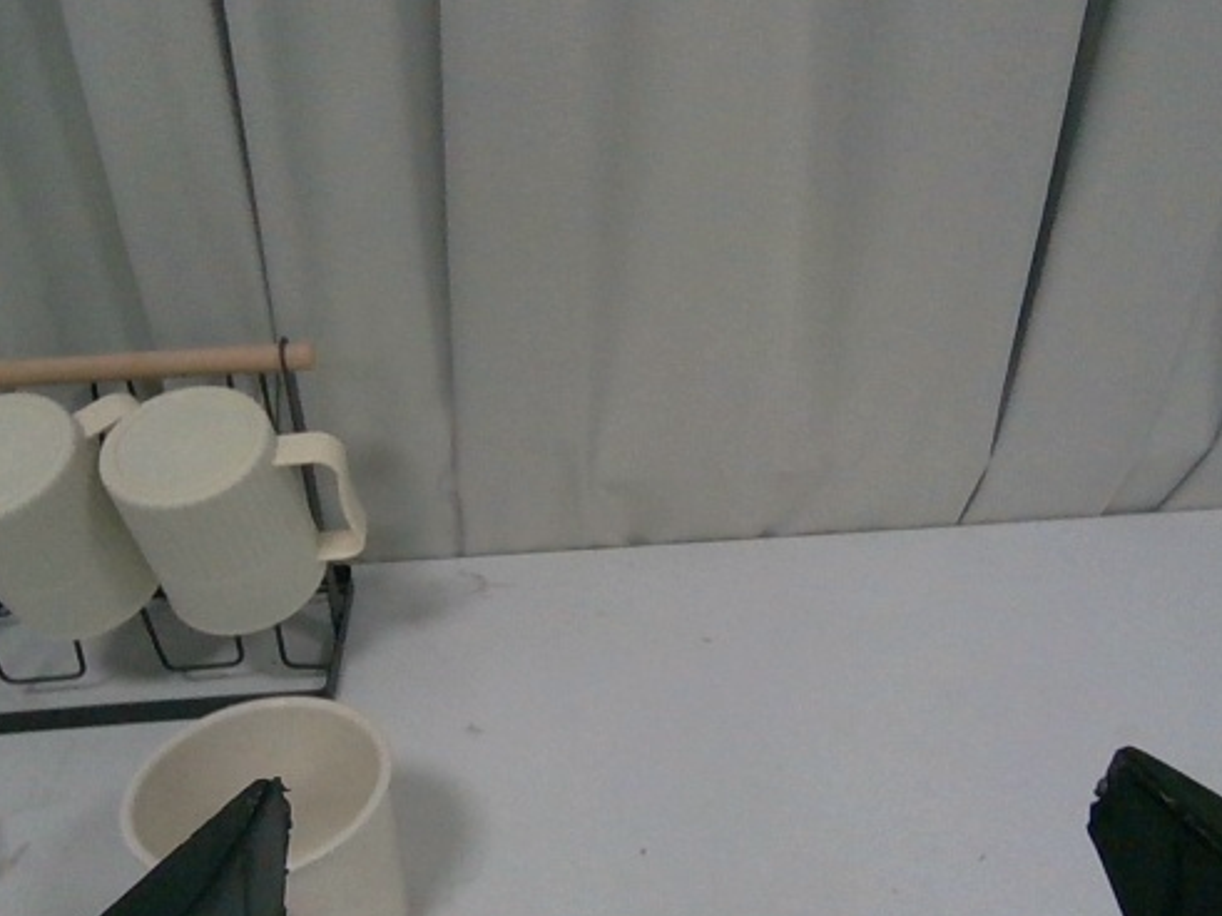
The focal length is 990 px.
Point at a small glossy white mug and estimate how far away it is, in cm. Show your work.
Location: (197, 469)
Opposite edges: (180, 389), (302, 606)
Size in pixels = sqrt((302 - 180)^2 + (606 - 389)^2) = 249 px
Real size ≈ 11.7 cm
Distance from the camera = focal length * real size / size in pixels = 990 * 11.7 / 249 = 46.5 cm
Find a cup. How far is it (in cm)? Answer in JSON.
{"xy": [3, 481], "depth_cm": 41.5}
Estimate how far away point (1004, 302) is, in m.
0.56
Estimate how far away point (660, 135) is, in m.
0.49
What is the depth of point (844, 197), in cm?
52.3
